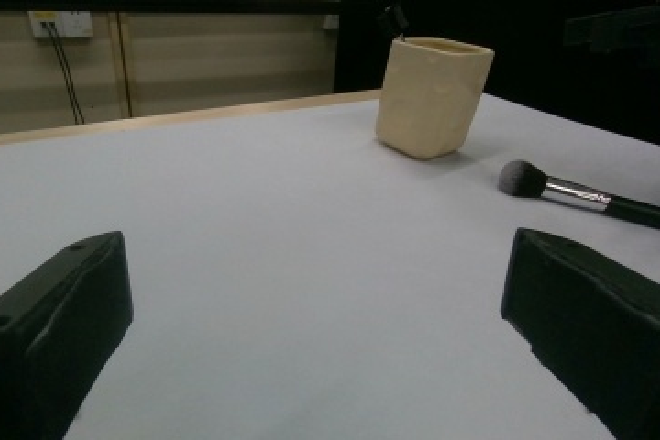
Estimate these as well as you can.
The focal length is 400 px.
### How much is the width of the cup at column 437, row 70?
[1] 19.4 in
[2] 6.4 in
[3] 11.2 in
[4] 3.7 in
[4] 3.7 in

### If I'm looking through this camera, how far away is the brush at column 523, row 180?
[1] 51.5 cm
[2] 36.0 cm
[2] 36.0 cm

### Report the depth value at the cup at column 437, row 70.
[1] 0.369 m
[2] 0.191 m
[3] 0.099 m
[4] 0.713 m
[1] 0.369 m

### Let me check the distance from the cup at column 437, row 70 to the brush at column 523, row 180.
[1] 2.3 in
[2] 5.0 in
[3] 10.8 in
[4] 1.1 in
[2] 5.0 in

